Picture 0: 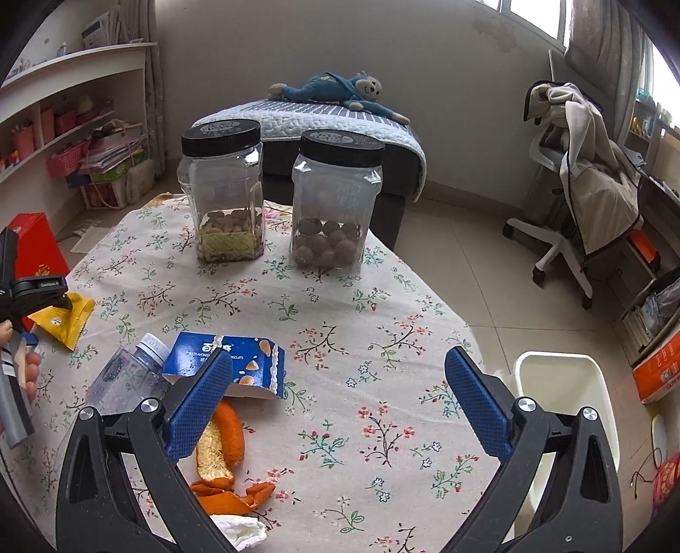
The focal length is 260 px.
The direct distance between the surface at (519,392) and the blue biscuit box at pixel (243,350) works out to 0.291 m.
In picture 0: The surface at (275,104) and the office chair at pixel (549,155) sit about 1.051 m from each other.
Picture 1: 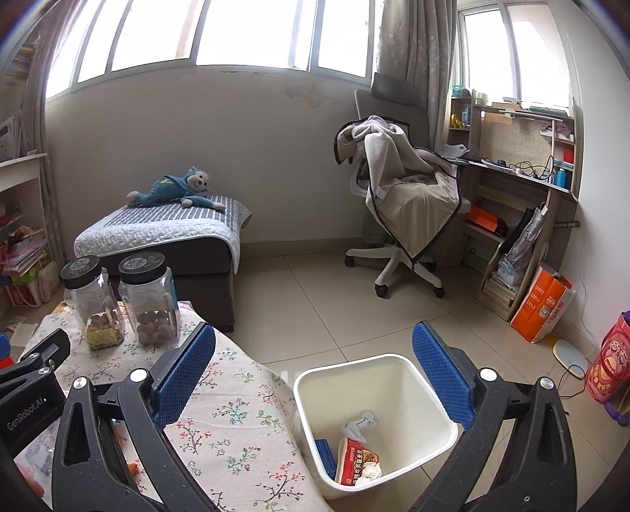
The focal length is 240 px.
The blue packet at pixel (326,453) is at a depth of 0.395 m.
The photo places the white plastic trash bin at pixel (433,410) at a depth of 0.312 m.
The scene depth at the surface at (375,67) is 1.111 m.
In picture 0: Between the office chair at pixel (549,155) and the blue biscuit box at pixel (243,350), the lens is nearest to the blue biscuit box.
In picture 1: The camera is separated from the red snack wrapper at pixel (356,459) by 0.360 m.
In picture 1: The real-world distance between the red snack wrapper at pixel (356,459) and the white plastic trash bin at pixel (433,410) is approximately 0.196 m.
